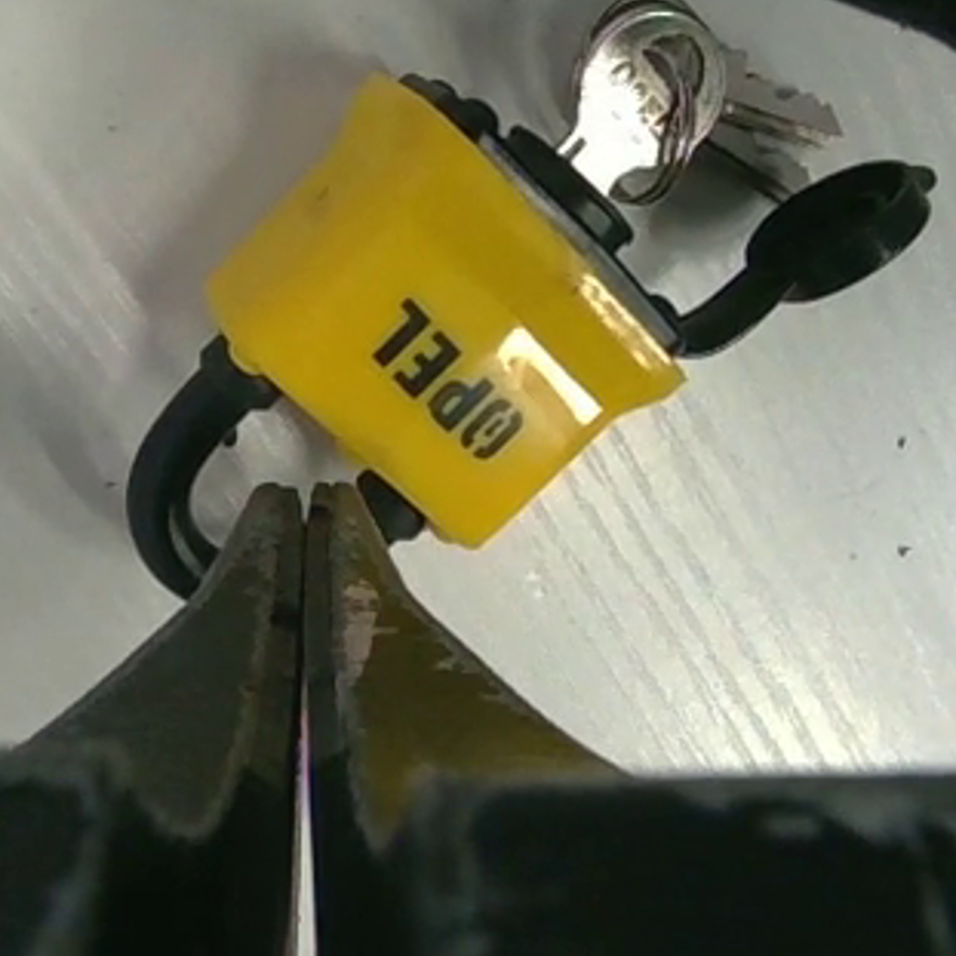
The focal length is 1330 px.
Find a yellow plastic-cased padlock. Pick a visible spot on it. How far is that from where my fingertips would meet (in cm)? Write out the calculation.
Where the fingertips would meet: pixel (308, 512), depth ≈ 14.9 cm
Yellow plastic-cased padlock: pixel (425, 312), depth ≈ 14.2 cm
Ahead = object depth − fingertip depth = 14.2 − 14.9 = -0.7 cm
Right of the fingertips ≈ 1.3 cm
Down from the fingertips ≈ -2.2 cm
Distance = √(ahead² + right² + down²) = √((-0.7)² + 1.3² + (-2.2)²) = 2.6 cm
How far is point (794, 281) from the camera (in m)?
0.167
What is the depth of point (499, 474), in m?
0.150
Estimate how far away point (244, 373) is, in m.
0.151
